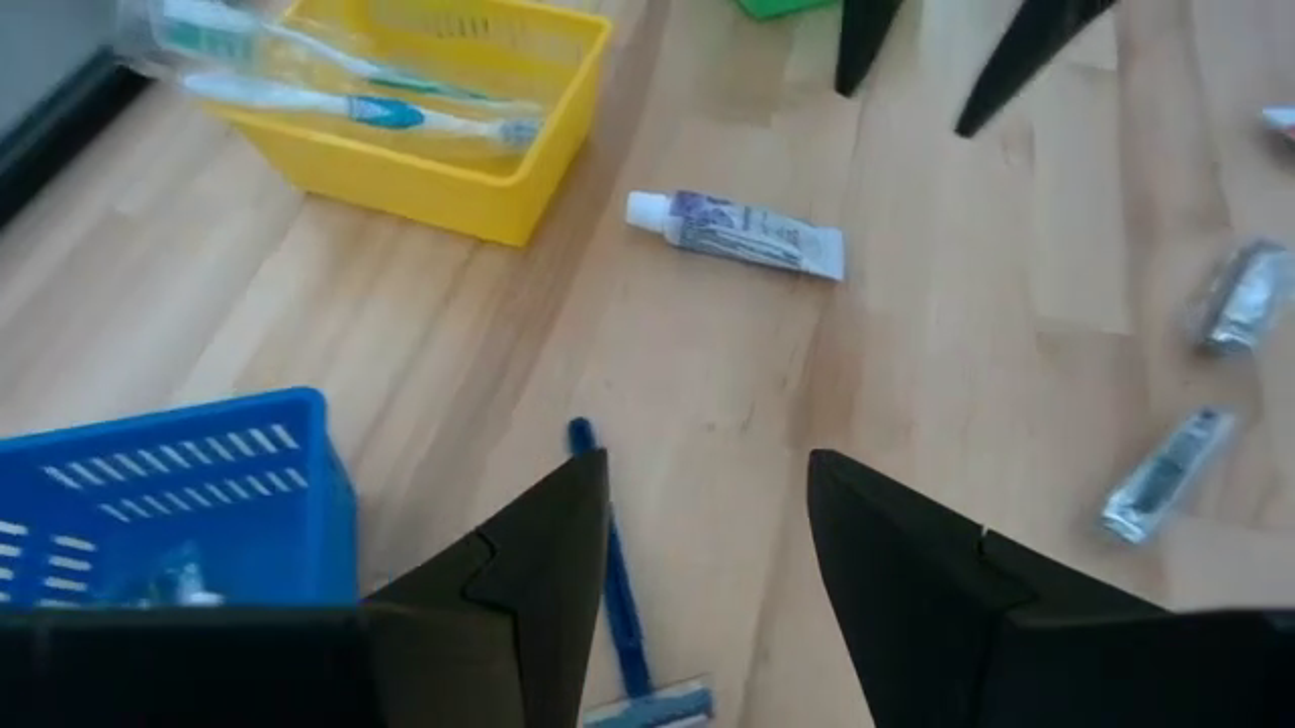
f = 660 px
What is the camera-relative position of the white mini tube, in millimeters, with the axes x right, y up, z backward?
(38, 61, -290)

